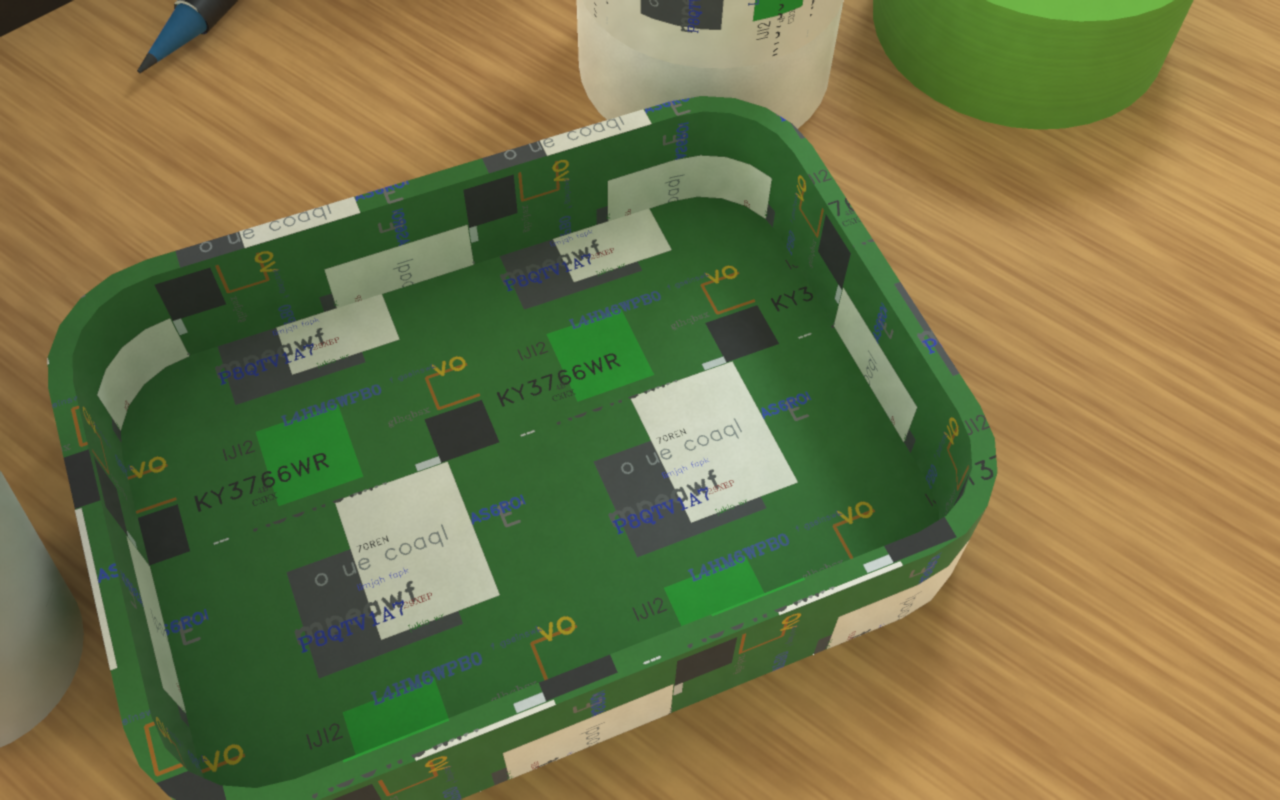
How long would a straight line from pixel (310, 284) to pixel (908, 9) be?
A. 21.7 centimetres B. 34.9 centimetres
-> A.
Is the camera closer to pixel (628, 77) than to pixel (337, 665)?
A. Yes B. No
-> B.
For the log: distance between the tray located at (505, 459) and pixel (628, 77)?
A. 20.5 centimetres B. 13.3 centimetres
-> B.
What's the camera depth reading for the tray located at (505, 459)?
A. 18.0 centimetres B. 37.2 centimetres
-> B.
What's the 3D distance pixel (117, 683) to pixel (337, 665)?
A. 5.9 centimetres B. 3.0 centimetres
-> A.
